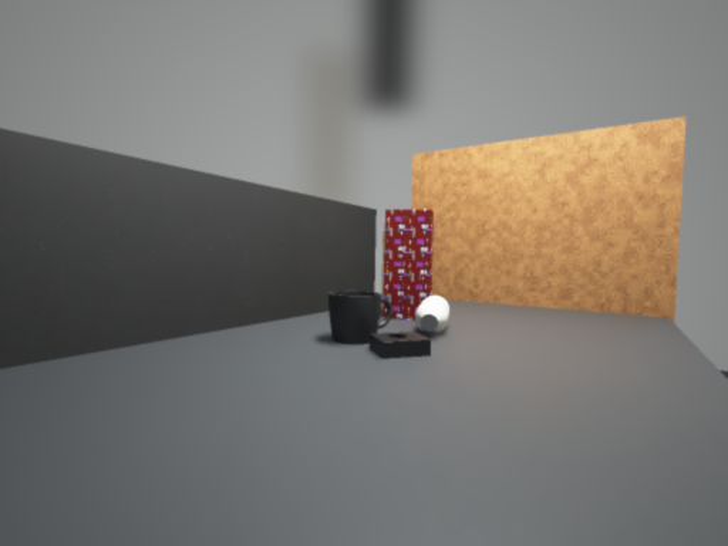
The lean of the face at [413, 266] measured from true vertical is 0 degrees.
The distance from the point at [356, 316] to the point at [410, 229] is 323 mm.
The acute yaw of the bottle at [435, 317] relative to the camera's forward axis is 14 degrees.
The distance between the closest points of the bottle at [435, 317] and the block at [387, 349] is 61 mm.
